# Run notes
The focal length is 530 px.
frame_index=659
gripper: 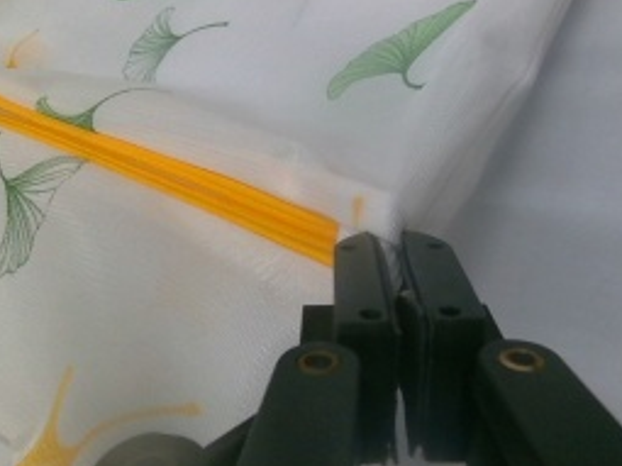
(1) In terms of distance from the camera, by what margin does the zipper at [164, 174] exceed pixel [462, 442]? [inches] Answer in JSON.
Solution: {"value_in": 4.5}
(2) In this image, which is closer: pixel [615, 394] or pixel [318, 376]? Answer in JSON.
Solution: {"value": "pixel [318, 376]"}
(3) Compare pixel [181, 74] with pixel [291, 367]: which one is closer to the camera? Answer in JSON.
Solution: {"value": "pixel [291, 367]"}
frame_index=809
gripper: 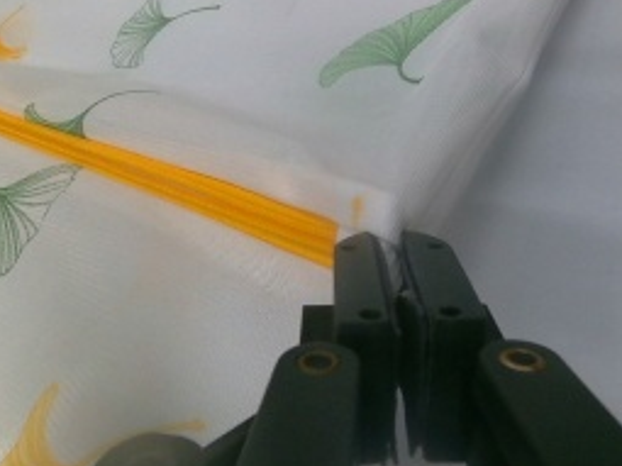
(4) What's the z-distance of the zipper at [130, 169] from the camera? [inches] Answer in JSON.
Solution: {"value_in": 8.0}
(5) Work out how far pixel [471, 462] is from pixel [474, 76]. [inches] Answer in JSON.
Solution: {"value_in": 4.9}
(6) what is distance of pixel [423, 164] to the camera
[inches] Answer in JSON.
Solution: {"value_in": 6.1}
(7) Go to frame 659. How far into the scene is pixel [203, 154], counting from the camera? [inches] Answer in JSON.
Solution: {"value_in": 7.5}
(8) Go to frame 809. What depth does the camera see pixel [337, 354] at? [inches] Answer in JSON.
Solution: {"value_in": 2.8}
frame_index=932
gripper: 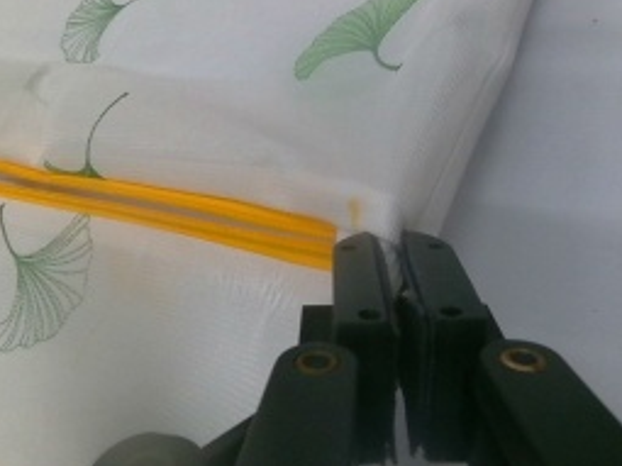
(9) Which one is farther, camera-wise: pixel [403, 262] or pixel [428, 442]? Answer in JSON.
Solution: {"value": "pixel [403, 262]"}
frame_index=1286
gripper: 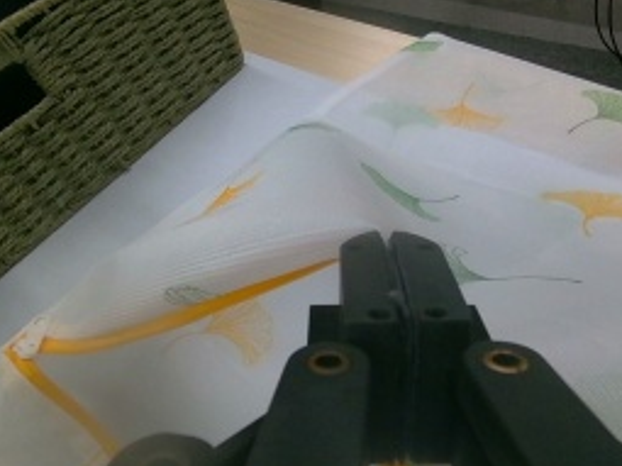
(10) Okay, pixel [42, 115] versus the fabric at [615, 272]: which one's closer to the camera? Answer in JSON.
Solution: {"value": "fabric at [615, 272]"}
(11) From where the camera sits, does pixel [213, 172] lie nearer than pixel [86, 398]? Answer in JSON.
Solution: {"value": false}
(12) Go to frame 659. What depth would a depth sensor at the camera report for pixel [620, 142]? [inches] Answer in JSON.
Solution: {"value_in": 5.8}
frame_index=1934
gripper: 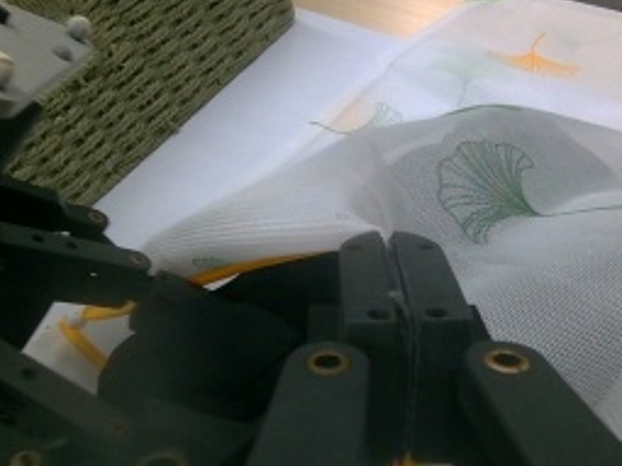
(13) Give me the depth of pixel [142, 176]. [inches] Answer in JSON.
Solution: {"value_in": 14.1}
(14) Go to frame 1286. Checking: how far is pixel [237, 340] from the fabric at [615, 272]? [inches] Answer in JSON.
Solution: {"value_in": 8.1}
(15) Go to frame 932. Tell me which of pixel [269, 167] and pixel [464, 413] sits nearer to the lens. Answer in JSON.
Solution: {"value": "pixel [464, 413]"}
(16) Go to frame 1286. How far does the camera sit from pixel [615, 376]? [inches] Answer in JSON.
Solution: {"value_in": 9.3}
